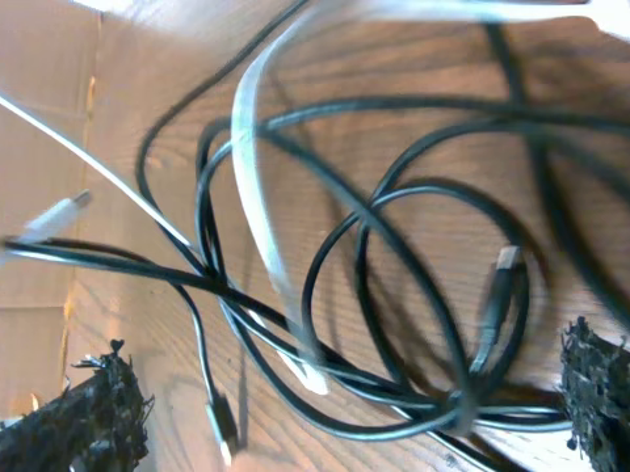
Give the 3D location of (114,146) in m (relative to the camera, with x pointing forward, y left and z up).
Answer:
(0.658, 0.302, 0.136)

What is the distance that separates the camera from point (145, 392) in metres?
0.452

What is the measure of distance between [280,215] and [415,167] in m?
0.107

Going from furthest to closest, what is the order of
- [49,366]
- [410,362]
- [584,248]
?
[49,366] → [410,362] → [584,248]

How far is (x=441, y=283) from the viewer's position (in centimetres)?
16.4

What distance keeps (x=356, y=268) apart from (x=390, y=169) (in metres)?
0.049

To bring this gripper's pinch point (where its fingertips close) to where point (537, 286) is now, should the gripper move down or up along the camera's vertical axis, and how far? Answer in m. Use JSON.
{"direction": "up", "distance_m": 0.018}

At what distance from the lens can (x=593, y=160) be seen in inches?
4.83

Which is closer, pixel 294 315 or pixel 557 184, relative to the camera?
pixel 557 184

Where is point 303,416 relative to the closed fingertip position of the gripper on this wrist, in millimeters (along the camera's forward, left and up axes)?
(128, 10, -60)

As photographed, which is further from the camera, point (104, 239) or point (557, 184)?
point (104, 239)

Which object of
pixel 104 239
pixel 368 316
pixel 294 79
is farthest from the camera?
pixel 104 239

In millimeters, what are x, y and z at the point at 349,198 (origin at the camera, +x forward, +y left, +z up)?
(211, -18, 19)

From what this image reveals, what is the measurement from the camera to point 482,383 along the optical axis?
5.77 inches

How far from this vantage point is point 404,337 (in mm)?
177

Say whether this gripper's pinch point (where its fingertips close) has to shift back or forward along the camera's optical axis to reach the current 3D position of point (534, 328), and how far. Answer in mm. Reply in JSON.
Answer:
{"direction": "forward", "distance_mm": 39}

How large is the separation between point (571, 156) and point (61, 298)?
0.947 meters

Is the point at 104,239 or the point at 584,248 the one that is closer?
the point at 584,248

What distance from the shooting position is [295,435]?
23.4 cm

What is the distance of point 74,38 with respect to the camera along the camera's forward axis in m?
0.843

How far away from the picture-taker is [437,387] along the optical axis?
16.2 cm

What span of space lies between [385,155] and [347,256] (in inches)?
2.06

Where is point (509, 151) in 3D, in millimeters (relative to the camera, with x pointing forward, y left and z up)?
(145, -68, 30)

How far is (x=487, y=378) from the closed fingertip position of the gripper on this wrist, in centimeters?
7.7

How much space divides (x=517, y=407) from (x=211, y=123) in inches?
12.28

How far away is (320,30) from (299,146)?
67 mm

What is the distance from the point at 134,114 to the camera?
1.888 ft
